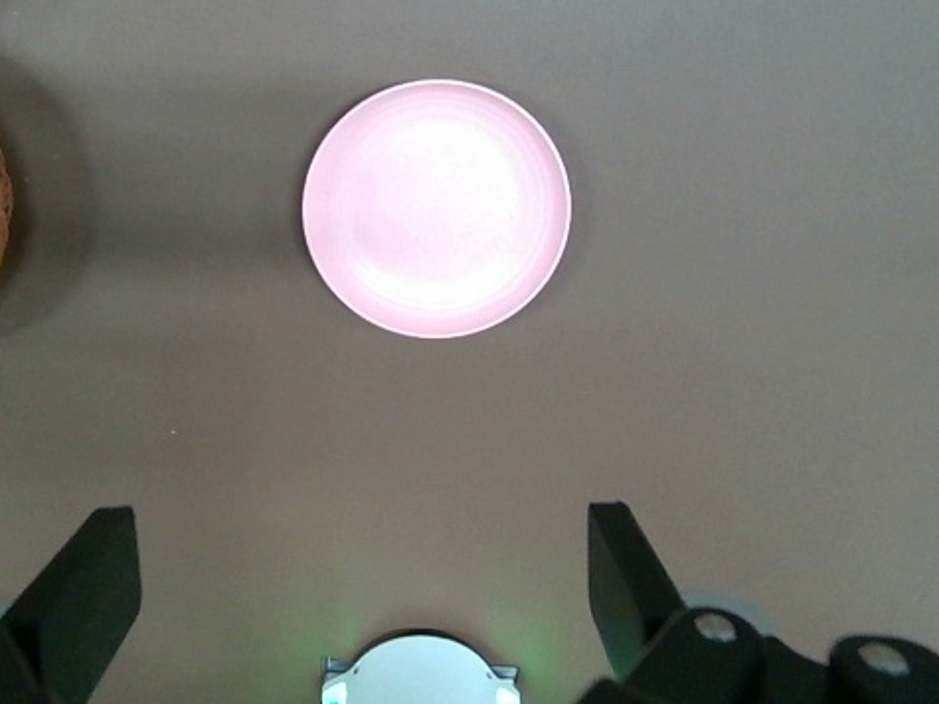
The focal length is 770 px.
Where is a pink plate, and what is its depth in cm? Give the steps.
Pixel: (433, 206)
Edges: (301, 209), (572, 209)
Apparent span = 572 - 301 = 271 px
Real span ~ 19.8 cm
Depth = focal length * real span / apparent span = 770 * 19.8 / 271 = 56.3 cm
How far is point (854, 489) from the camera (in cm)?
64.8
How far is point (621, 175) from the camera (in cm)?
57.1
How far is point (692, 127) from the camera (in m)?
0.561
